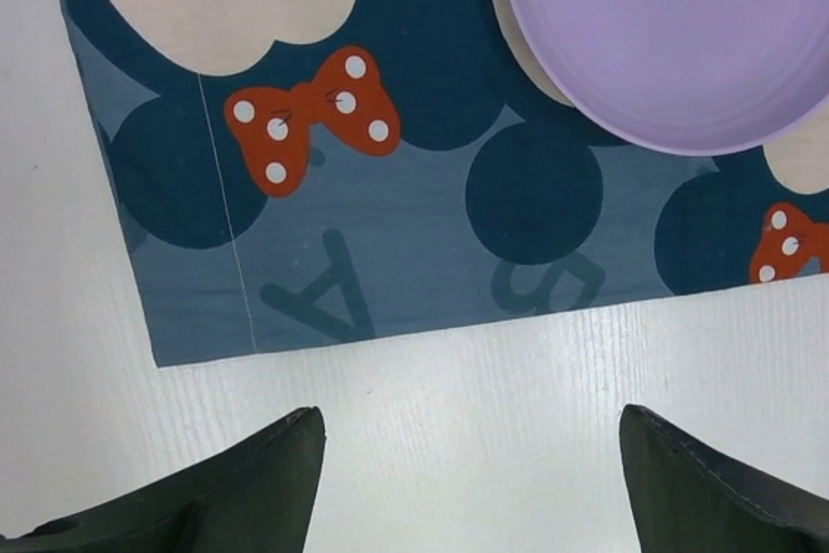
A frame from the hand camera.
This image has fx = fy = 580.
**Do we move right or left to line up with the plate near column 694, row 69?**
Right.

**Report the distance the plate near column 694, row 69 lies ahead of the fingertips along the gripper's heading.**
About 21.3 cm.

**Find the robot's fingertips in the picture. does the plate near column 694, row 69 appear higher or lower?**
Higher.

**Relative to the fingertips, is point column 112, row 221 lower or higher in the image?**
Higher.

